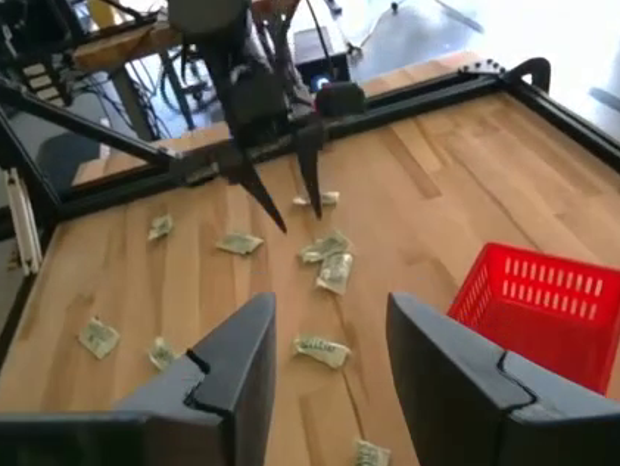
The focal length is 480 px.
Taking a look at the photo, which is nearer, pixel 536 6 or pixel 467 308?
pixel 467 308

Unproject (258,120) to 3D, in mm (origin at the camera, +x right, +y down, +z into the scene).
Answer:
(-44, -96, 409)

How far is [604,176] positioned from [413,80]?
375mm

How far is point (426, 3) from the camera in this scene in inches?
149.25

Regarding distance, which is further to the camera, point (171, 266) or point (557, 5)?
point (557, 5)

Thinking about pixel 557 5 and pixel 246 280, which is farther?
pixel 557 5

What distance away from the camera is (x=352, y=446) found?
0.37 meters

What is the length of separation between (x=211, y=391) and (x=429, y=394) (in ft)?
0.14

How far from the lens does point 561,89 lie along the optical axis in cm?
238.1

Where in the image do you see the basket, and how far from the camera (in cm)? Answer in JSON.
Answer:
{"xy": [547, 323], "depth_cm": 41.6}

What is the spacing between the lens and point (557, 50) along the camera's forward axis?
8.896 ft

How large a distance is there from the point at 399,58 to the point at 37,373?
2.98 metres

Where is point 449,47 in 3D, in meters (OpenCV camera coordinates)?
(0.871, -1.155, 3.017)

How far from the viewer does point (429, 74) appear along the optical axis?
0.83 meters

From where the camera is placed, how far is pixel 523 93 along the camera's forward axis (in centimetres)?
70.6

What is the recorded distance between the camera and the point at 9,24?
1.67 m

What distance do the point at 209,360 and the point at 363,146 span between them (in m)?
0.66

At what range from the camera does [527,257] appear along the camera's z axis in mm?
409
